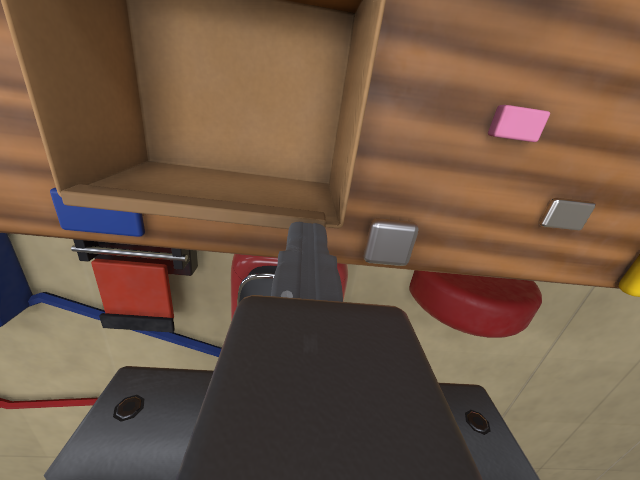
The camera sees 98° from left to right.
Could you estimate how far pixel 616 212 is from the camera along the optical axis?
0.346 metres

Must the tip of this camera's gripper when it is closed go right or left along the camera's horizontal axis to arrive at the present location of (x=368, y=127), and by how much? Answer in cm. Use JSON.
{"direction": "right", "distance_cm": 5.9}

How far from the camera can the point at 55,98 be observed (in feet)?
0.583

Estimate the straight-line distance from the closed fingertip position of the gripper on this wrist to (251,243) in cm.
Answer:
19.4

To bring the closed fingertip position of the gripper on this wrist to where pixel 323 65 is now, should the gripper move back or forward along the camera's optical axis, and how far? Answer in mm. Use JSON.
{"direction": "forward", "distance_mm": 93}

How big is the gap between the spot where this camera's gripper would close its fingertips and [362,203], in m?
0.174

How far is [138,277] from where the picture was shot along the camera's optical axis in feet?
3.432

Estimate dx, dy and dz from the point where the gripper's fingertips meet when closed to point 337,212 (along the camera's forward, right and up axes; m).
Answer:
(0.057, 0.022, 0.019)

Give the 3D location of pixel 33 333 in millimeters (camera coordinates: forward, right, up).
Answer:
(1373, -1422, -464)

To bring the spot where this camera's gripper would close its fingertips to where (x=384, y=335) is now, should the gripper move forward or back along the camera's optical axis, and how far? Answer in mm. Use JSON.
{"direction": "back", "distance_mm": 124}

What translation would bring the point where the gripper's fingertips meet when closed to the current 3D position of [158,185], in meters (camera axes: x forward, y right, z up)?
(0.063, -0.127, 0.043)

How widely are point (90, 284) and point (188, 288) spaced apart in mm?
432

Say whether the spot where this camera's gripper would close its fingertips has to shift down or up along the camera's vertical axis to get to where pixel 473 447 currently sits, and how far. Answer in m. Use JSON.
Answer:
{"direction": "down", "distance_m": 0.042}

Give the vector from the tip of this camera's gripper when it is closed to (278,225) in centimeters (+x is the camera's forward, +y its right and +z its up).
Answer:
(2.1, -2.0, 0.7)

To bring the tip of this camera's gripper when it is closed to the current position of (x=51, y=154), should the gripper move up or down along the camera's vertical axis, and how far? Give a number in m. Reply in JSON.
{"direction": "up", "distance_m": 0.052}

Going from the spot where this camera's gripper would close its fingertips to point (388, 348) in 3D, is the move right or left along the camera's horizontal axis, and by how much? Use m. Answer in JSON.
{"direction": "right", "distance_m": 0.018}

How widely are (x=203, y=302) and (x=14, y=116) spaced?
45.84 inches

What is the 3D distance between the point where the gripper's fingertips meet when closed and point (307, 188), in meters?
0.126

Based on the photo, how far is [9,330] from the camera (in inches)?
53.50

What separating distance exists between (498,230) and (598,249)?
14.9cm
